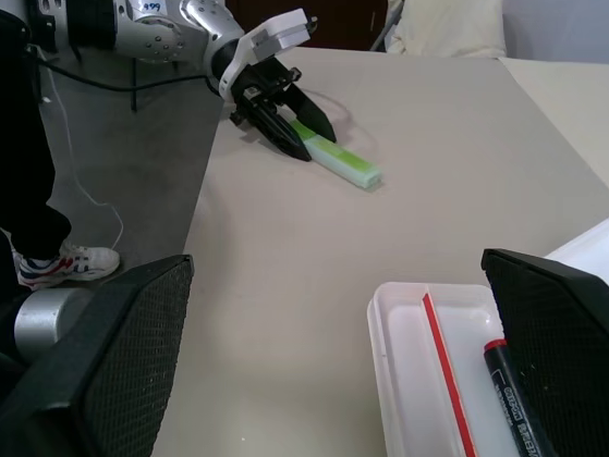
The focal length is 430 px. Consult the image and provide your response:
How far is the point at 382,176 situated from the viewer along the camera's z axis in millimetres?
377

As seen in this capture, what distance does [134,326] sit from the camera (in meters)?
0.069

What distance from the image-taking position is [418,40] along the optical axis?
3.777 feet

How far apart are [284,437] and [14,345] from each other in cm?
23.0

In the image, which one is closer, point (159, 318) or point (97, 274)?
point (159, 318)

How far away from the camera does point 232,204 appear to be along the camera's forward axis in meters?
0.343

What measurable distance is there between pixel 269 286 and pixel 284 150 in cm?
15.6

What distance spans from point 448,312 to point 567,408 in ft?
0.672

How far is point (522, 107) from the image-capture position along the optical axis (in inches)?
19.13

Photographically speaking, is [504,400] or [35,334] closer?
[504,400]

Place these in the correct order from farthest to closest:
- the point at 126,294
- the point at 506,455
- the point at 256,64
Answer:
the point at 256,64
the point at 506,455
the point at 126,294

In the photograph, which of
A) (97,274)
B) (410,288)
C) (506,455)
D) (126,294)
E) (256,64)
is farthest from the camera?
(97,274)

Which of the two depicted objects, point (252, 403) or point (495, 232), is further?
point (495, 232)

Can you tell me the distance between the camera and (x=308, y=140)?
39.4 cm

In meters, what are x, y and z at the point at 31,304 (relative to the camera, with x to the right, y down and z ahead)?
(-0.210, 0.058, 0.328)

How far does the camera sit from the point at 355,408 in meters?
0.229

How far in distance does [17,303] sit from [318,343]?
0.828ft

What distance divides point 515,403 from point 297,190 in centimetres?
21.8

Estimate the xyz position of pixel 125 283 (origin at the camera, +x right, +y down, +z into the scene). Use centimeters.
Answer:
(-3.1, 1.0, 7.5)

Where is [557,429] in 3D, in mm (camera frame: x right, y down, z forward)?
(44, 35, 73)

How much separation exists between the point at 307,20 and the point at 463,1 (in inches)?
34.50

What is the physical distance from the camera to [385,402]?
22.7 cm

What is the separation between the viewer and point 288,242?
1.037ft
